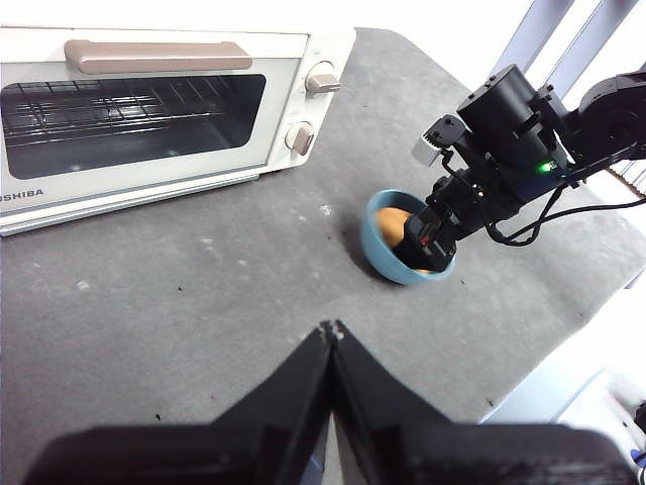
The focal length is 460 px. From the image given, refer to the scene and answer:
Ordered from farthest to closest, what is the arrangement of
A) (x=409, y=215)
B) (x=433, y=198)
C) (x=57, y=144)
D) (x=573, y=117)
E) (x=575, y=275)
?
(x=575, y=275), (x=409, y=215), (x=433, y=198), (x=573, y=117), (x=57, y=144)

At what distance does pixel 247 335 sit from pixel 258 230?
142mm

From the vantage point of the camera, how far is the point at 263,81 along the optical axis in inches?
17.61

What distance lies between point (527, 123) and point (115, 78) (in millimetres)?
339

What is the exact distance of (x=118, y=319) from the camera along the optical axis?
39.3 centimetres

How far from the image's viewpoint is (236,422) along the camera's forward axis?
0.255 ft

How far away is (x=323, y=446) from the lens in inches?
4.12

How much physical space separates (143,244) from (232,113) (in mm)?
157

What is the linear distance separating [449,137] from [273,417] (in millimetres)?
399

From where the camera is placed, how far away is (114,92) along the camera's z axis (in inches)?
14.34

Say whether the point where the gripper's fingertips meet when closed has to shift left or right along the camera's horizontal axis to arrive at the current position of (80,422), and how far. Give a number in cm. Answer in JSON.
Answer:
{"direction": "left", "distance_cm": 18.1}

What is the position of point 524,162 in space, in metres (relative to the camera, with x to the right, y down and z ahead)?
(0.175, -0.073, 0.416)

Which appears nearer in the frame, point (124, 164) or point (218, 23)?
point (218, 23)

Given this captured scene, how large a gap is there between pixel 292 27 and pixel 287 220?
0.714 feet

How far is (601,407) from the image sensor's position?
0.52 m

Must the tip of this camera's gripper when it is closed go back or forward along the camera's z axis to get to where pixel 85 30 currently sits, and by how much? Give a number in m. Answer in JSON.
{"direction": "forward", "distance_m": 0.188}

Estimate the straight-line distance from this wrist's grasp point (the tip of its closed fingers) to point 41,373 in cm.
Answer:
31.7

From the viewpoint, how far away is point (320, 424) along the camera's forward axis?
101 mm

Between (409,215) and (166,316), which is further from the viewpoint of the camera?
(409,215)

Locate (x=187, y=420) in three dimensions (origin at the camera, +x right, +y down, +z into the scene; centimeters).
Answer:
(-11.1, 13.8, 35.8)

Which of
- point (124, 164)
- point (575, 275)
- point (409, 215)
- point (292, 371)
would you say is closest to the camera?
point (292, 371)

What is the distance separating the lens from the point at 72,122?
36.2cm

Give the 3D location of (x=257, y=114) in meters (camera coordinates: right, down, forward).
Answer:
(-0.075, -0.134, 0.478)

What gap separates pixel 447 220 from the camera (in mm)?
494

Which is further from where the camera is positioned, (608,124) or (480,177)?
(480,177)

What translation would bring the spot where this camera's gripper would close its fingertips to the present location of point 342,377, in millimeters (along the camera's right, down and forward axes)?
(2, -1, -27)

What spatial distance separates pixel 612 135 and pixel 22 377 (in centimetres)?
50.0
